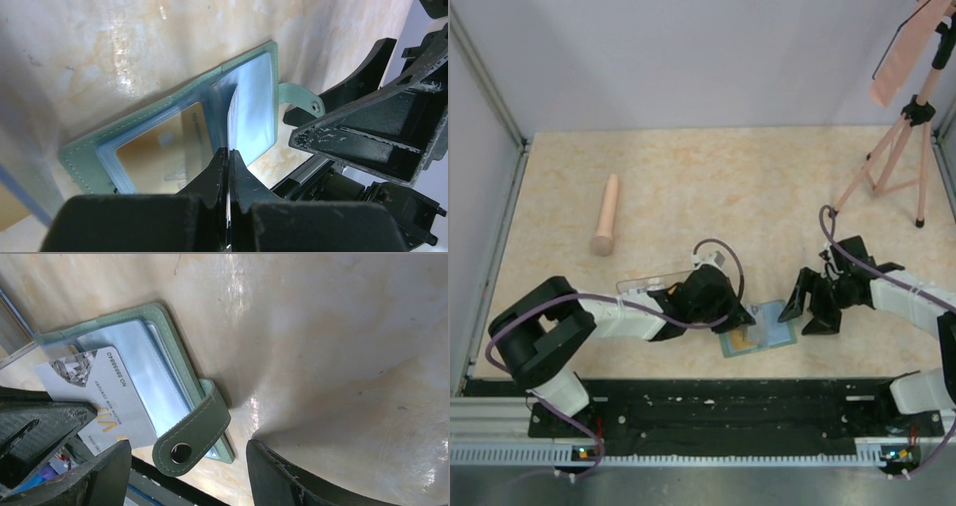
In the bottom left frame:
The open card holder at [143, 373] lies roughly 1.9 in from the fingertips.
